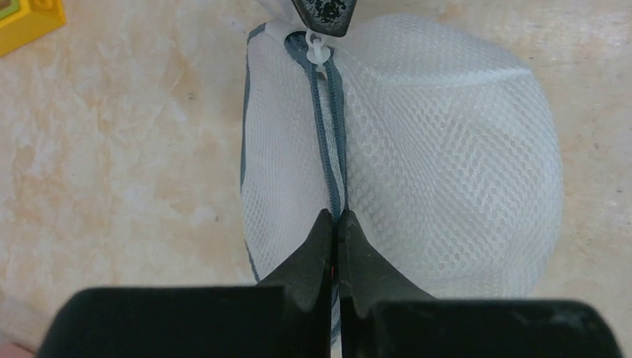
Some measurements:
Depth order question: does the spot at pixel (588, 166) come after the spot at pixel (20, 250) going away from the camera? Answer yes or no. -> No
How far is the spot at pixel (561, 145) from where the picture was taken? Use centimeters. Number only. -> 22
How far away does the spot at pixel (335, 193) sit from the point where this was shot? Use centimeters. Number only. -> 14
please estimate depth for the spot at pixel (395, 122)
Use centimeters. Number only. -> 17
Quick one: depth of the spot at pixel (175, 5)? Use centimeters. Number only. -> 32
